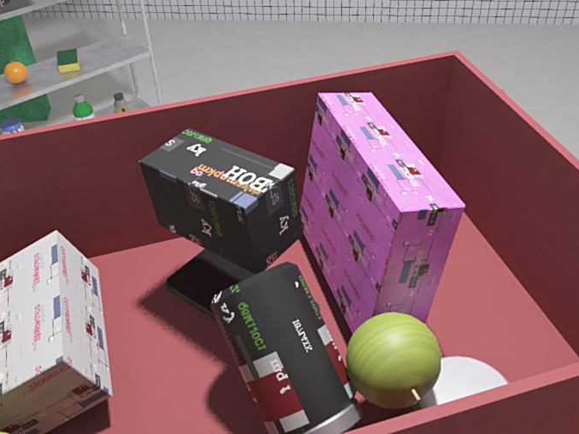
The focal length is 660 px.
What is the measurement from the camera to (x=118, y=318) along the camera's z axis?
664 millimetres

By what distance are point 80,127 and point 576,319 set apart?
49.2 cm

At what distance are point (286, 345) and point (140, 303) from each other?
9.27 inches

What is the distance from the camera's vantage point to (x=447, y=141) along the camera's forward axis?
2.511 feet

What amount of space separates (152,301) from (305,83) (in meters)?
0.273

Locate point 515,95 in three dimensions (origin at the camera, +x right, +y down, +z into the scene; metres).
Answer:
(0.932, -0.502, 2.724)

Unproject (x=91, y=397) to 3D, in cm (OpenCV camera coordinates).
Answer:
(-16.2, 14.8, 54.6)

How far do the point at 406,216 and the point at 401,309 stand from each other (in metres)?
0.102

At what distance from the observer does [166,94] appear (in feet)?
9.335

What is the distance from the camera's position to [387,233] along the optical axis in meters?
0.518

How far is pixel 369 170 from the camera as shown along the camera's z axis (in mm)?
542

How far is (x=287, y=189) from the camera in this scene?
1.798ft

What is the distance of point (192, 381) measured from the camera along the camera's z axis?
23.75 inches

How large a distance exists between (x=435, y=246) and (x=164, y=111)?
0.295 metres

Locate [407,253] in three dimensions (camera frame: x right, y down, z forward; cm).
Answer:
(9.4, 2.9, 52.3)

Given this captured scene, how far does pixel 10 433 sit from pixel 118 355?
0.384ft

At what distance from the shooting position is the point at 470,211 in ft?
2.460

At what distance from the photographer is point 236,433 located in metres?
0.561
